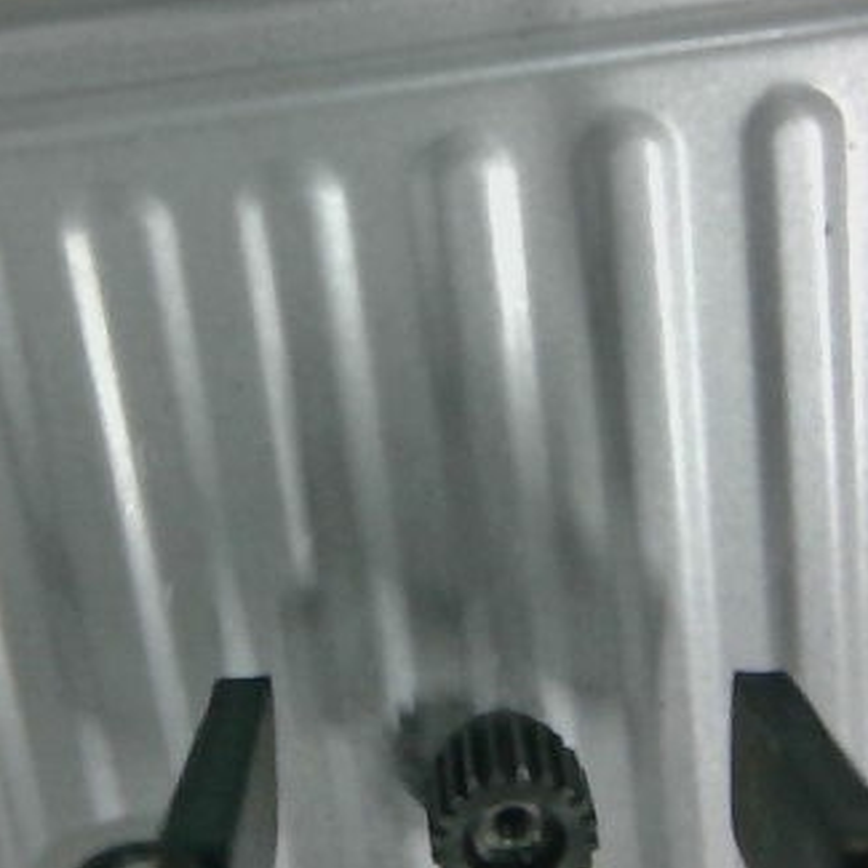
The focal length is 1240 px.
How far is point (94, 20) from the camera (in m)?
0.141
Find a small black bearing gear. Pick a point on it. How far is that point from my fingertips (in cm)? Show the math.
Where the fingertips would meet: pixel (500, 738), depth ≈ 16.0 cm
Small black bearing gear: pixel (514, 823), depth ≈ 16.1 cm
Forward = object depth - fingertip depth = 16.1 - 16.0 = 0.1 cm
Right of the fingertips ≈ 0.2 cm
Down from the fingertips ≈ 1.1 cm
Straight-line distance = √(forward² + right² + down²) = √(0.1² + 0.2² + 1.1²) = 1.1 cm
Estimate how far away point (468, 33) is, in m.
0.145
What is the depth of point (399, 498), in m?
0.158
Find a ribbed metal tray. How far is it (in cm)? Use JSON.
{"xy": [559, 297], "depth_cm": 15.3}
